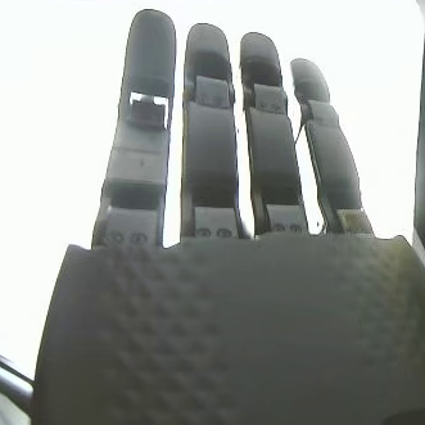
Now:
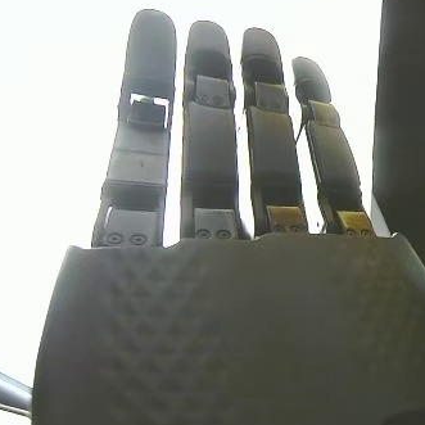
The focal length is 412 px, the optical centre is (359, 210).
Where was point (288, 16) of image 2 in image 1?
[336, 61]
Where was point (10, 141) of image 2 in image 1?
[88, 186]
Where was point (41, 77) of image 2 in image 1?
[117, 127]
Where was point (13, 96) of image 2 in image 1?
[92, 145]
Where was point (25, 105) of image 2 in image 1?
[102, 153]
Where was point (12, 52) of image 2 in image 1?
[93, 104]
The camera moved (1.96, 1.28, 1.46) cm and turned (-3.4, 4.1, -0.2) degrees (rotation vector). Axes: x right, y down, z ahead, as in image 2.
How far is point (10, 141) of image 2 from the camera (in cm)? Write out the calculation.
In image 1: (88, 186)
Lens distortion: too large to triangulate
Depth by eye: about 31.4 cm
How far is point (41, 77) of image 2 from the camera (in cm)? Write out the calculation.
In image 1: (117, 127)
Lens distortion: too large to triangulate
Depth by eye: about 31.7 cm
